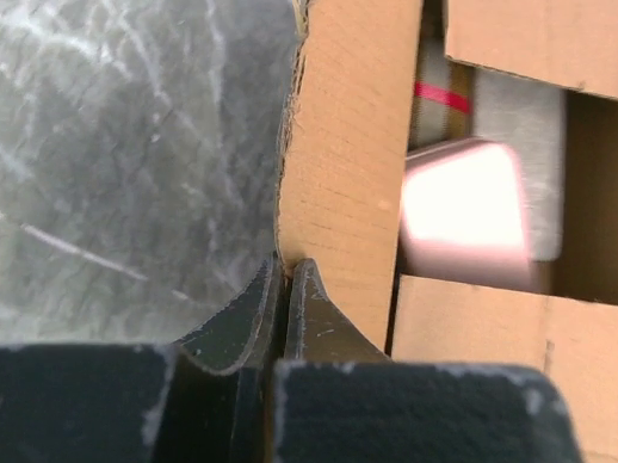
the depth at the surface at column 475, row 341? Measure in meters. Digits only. 0.210
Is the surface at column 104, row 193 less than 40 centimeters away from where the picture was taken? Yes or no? Yes.
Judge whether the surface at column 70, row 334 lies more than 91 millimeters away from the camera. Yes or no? Yes.
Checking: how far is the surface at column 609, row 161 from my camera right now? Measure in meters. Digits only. 0.288
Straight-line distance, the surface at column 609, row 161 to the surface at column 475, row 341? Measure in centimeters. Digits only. 16.6
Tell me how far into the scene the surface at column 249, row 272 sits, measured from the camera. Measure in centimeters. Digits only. 27.3
